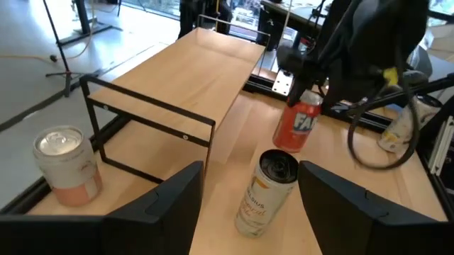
(1) Of the two sideways gaps around the red can near (299, 117), is the gap to the left border the smaller one?
Solution: no
(2) Would a gripper entering from the right border of the photo reach the red can near (299, 117) sooner than one entering from the left border?
Solution: yes
